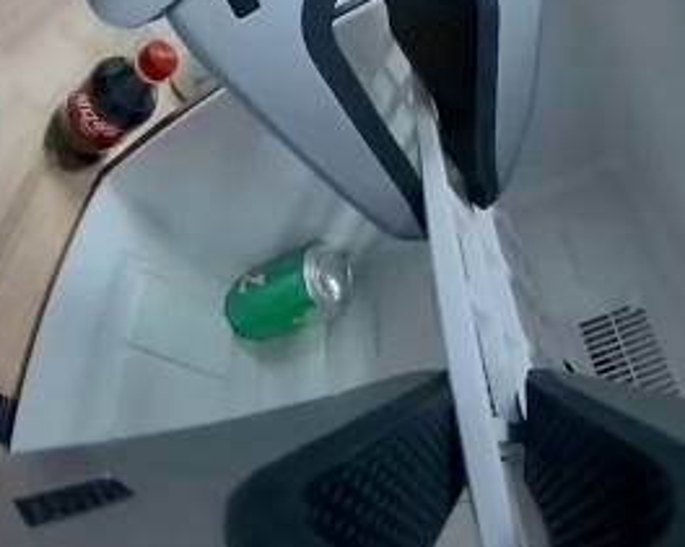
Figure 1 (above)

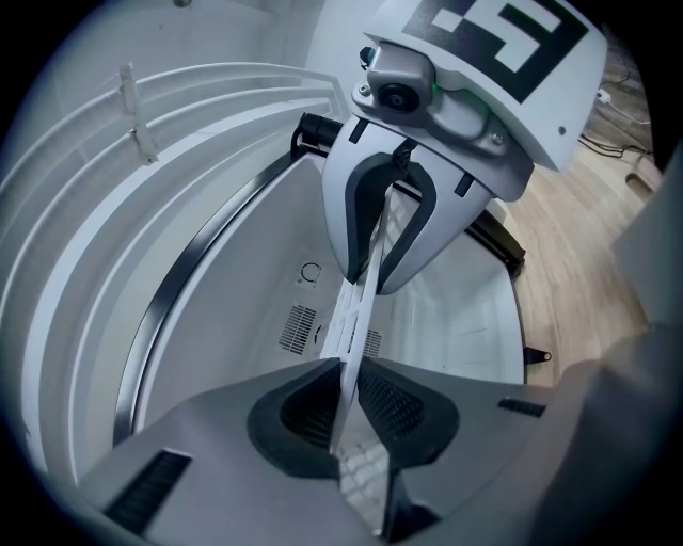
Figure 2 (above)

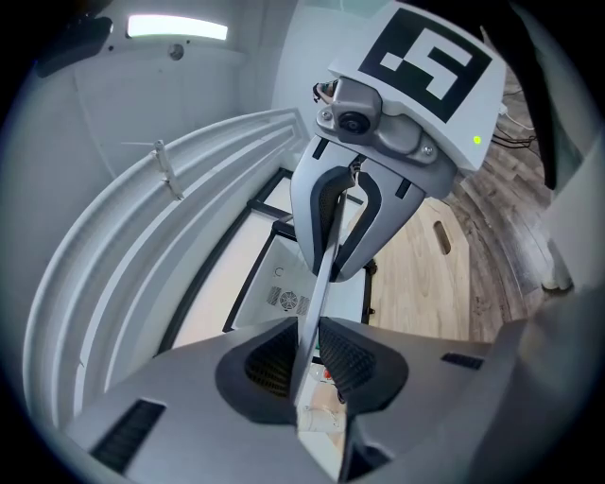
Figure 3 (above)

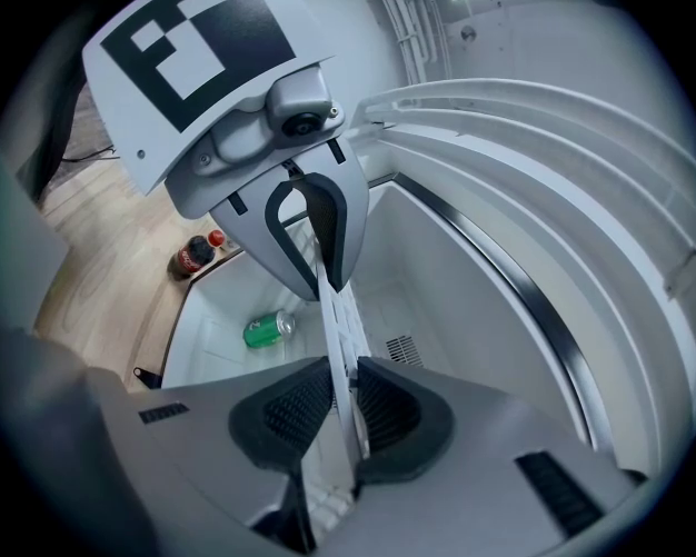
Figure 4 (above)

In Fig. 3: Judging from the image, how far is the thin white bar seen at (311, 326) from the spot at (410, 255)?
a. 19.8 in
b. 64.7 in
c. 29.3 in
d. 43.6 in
a

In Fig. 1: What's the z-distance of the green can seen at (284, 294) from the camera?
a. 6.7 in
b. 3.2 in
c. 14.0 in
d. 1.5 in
c

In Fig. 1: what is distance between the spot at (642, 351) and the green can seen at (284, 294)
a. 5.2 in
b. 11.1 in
b

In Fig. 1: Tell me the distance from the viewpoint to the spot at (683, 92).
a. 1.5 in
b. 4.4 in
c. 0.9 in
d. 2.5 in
b

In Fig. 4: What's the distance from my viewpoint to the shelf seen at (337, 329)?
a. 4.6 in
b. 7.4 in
a

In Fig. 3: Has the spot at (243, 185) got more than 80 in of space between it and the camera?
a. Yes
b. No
b

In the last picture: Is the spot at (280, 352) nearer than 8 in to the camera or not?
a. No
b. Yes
a

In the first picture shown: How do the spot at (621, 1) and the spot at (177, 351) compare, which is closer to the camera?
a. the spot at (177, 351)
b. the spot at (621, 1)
b

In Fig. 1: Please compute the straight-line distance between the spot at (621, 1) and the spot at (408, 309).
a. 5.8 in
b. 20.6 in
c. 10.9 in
c

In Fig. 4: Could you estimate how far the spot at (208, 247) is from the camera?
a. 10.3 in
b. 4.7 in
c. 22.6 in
a

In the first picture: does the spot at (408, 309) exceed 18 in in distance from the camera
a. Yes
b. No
b

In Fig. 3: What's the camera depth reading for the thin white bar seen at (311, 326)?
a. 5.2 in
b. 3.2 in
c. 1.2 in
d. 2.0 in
b

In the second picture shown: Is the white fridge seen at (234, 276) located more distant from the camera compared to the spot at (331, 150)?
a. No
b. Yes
b

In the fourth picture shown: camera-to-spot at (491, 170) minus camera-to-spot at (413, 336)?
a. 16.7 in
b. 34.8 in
a

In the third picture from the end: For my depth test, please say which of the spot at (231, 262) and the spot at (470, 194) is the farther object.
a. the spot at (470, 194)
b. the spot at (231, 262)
b

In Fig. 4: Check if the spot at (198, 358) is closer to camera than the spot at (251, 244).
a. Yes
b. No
b

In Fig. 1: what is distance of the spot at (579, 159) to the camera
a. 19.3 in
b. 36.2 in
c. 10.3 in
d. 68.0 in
c

